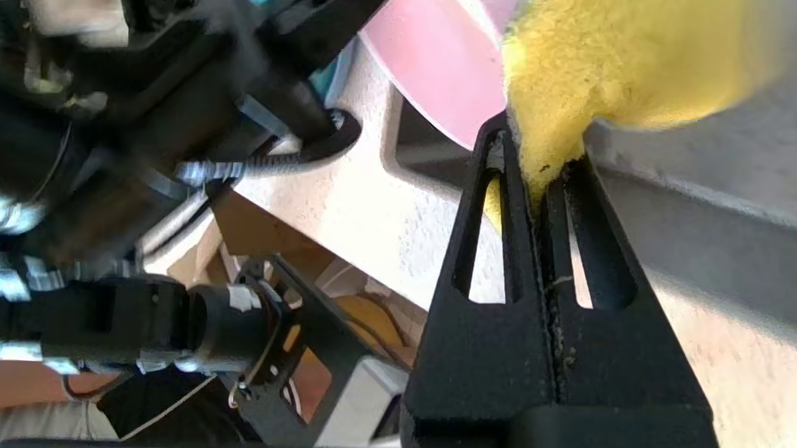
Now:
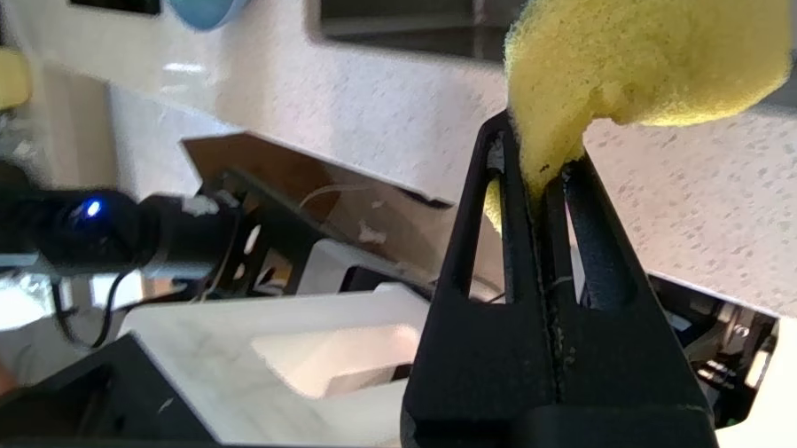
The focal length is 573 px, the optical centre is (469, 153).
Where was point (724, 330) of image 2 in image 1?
out of view
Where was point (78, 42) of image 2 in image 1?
hidden
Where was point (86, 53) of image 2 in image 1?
hidden
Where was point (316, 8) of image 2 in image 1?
[394, 137]
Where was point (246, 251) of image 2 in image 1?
[284, 349]
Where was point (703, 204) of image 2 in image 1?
out of view
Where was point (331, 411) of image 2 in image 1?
out of view
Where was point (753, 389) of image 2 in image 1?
out of view
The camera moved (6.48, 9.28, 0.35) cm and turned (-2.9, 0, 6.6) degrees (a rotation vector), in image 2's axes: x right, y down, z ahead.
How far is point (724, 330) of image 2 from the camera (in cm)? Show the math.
Match in image 1: out of view, so can't triangulate
Depth: about 97.2 cm
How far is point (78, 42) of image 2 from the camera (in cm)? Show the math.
Match in image 1: hidden, so can't triangulate
Depth: about 84.6 cm
